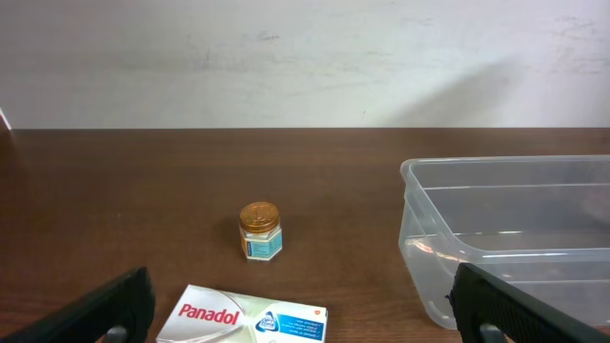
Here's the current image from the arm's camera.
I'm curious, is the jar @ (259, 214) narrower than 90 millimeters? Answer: Yes.
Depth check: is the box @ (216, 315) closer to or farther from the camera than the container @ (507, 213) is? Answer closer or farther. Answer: closer
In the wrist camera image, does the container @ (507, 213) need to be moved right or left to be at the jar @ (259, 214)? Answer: left
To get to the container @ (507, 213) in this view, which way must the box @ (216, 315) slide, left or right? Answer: right
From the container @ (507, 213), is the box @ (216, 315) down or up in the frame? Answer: down
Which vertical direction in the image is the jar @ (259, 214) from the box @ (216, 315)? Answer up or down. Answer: up
